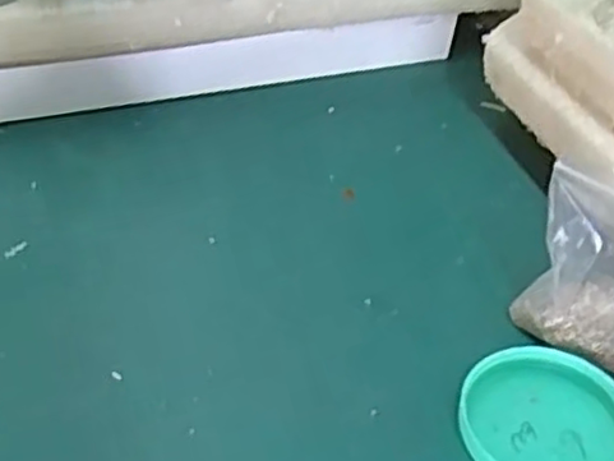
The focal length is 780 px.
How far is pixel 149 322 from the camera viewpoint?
1.221ft

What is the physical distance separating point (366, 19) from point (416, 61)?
0.182ft

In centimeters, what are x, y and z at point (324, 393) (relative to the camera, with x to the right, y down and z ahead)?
(0.7, 7.2, 34.1)

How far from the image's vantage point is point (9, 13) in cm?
43.1

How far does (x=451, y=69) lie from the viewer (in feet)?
1.76

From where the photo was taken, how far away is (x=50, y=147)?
464mm

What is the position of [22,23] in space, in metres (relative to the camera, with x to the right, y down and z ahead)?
(-0.164, -0.119, 0.433)

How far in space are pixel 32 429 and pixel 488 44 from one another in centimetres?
32.3

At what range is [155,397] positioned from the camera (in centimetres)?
34.0

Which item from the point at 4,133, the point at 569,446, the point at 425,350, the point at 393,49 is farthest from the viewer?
the point at 393,49

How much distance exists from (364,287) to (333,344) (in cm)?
4.2

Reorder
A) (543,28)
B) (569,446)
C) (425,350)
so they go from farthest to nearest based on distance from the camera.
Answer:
(543,28), (425,350), (569,446)

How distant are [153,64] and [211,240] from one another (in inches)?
5.16

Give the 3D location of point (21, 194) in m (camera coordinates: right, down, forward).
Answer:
(-0.164, -0.021, 0.430)

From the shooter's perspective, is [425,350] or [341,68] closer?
[425,350]

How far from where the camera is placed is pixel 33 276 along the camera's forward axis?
39.2cm

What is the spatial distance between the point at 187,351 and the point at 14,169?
0.17m

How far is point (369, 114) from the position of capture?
491 mm

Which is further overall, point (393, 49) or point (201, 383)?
point (393, 49)

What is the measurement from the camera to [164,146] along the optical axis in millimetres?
471

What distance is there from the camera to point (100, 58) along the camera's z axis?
0.46 meters

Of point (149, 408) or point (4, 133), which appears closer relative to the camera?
point (149, 408)

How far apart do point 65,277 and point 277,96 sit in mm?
194
